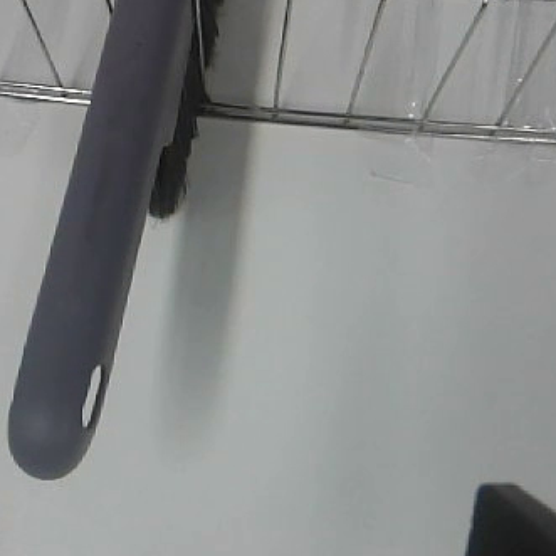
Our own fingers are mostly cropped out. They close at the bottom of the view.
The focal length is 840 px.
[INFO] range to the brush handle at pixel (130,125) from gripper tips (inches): 8.3
